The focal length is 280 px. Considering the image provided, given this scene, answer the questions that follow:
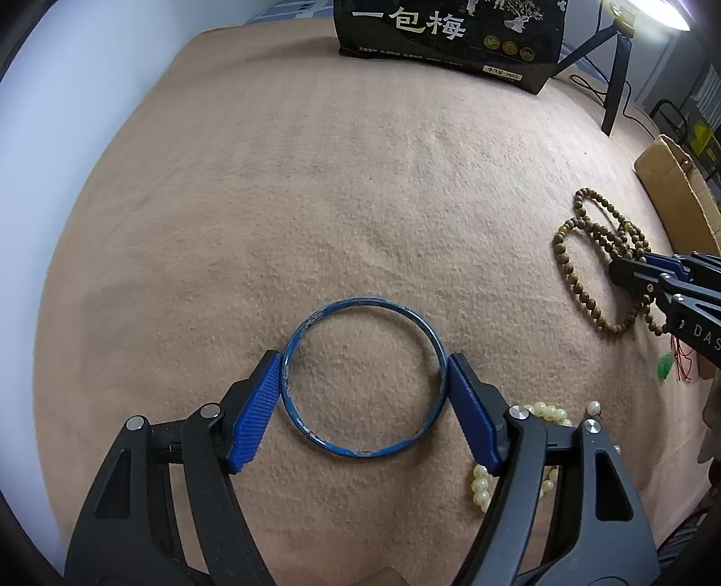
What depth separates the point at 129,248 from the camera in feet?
0.434

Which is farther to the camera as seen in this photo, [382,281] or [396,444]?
[382,281]

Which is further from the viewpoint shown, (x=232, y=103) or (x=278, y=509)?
(x=232, y=103)

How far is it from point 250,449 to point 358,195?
12.8 centimetres

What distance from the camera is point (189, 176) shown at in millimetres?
151

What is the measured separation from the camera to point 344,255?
13.2cm

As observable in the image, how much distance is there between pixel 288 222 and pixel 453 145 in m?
0.120

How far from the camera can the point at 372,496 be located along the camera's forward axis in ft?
0.310

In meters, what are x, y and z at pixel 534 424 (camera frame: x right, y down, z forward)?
(0.050, 0.041, 0.061)

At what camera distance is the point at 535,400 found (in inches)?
4.25

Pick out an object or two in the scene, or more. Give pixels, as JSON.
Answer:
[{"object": "blue bangle", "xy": [364, 377]}]

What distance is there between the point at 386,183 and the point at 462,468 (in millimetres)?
151

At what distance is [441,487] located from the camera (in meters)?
0.096

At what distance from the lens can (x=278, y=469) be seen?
9.8 centimetres

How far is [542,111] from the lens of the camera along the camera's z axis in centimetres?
19.7

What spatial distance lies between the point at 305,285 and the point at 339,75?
20.2cm

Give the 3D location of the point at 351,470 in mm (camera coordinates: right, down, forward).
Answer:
(-4, 79, 99)

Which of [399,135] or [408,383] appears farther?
[399,135]
